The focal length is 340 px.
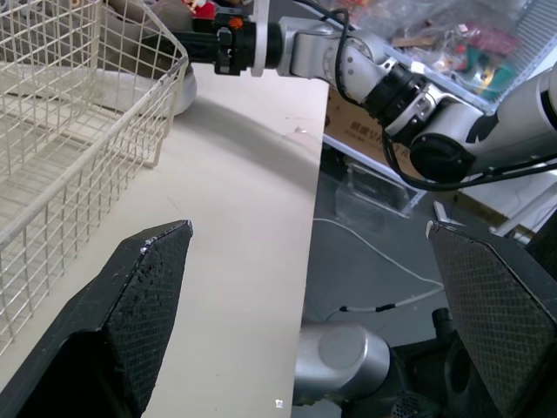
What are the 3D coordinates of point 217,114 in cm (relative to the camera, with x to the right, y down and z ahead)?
(-7.6, -11.6, 42.7)

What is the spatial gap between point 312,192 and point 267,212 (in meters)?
0.077

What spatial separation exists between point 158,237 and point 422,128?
34.7 cm

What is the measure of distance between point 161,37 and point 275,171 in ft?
0.582

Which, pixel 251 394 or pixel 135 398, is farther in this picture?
pixel 251 394

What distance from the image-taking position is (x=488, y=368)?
75mm

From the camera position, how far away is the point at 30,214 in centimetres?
11.9

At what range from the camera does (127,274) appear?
0.067 meters

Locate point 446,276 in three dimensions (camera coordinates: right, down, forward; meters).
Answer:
(0.046, 0.019, 0.093)

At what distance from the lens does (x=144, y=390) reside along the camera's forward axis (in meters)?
0.070

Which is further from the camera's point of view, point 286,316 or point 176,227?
point 286,316

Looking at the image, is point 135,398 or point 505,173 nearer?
point 135,398

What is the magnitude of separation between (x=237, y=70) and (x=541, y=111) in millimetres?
285

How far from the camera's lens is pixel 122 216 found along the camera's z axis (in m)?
0.267

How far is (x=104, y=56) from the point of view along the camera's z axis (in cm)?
29.0

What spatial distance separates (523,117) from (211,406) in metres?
0.328

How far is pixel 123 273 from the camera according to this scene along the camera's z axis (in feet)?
0.221

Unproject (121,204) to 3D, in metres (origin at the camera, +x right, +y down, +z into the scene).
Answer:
(-0.126, -0.003, 0.275)

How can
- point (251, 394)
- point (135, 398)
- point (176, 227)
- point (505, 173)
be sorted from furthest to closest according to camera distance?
1. point (505, 173)
2. point (251, 394)
3. point (176, 227)
4. point (135, 398)

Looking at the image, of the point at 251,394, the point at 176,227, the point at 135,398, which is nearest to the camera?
the point at 135,398

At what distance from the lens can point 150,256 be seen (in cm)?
7.4

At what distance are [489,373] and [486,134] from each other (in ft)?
1.012

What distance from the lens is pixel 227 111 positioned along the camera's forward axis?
444 mm
